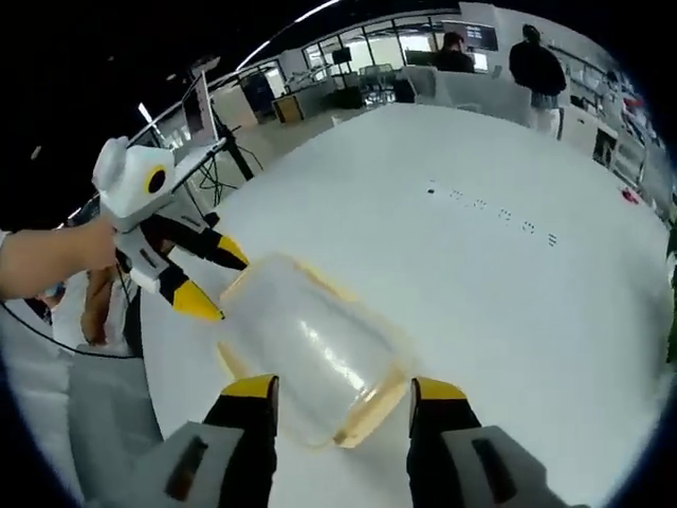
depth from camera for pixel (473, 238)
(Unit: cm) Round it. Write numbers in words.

Twenty-five centimetres.

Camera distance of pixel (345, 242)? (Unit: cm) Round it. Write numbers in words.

Thirty-one centimetres.

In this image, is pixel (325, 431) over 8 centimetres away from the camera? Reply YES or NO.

YES.

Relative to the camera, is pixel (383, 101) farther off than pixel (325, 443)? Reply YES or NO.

YES.

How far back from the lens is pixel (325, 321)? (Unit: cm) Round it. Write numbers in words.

Twenty-five centimetres.

